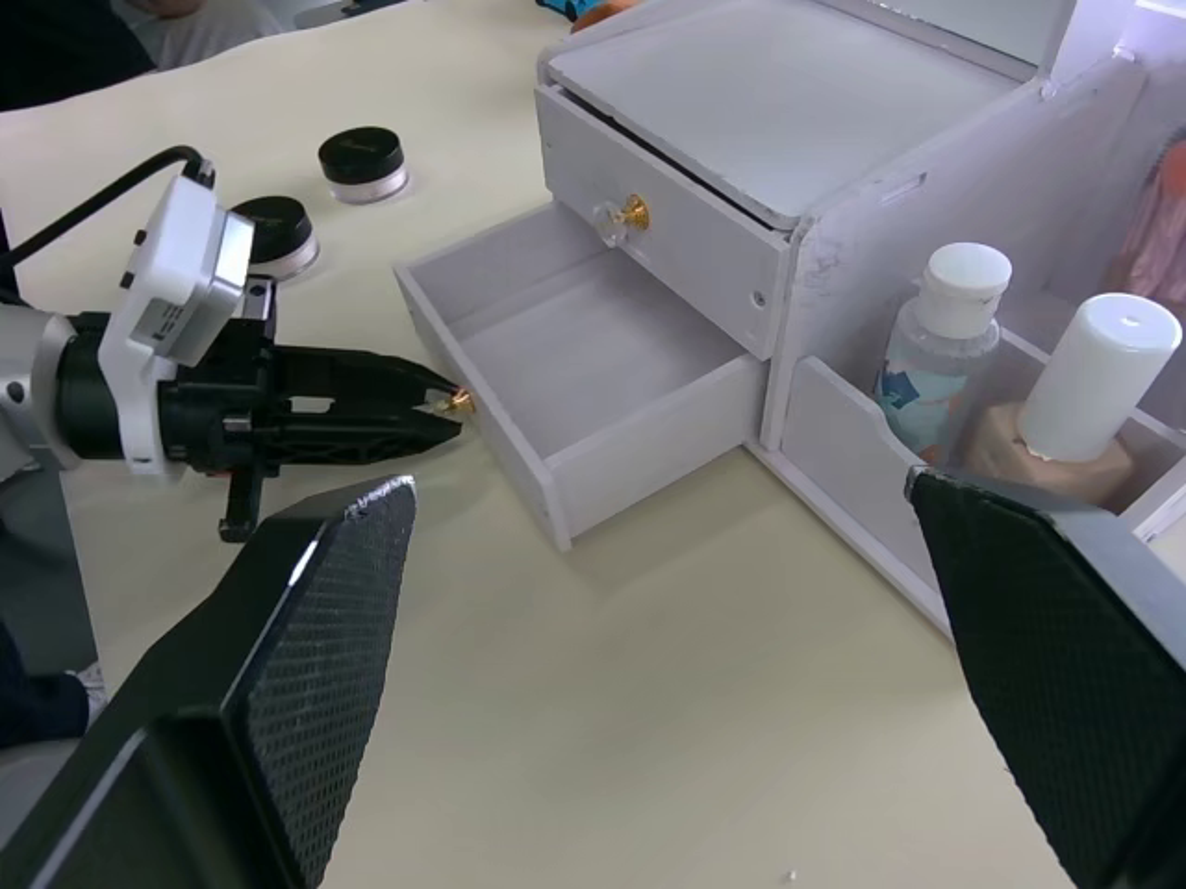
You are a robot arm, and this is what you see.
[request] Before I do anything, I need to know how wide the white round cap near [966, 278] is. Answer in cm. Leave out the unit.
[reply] 2.4
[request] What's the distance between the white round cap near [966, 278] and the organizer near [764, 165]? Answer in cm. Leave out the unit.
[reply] 7.4
